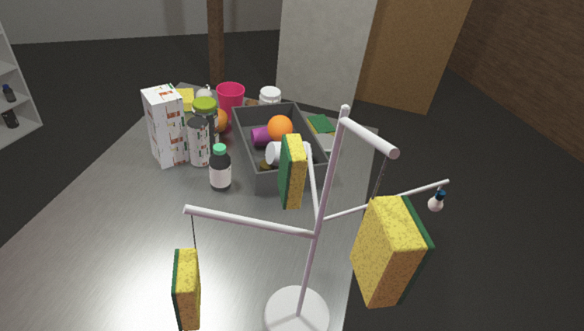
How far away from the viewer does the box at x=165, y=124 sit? Approximately 35.7 inches.
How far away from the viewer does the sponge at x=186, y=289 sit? Approximately 18.6 inches.
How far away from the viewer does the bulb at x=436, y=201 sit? Approximately 20.7 inches.
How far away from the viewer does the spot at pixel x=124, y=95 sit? Approximately 103.0 inches.
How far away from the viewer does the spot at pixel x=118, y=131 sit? Approximately 90.9 inches.
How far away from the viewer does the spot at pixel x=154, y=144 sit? Approximately 37.7 inches.
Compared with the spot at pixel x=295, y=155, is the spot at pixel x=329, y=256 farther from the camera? yes
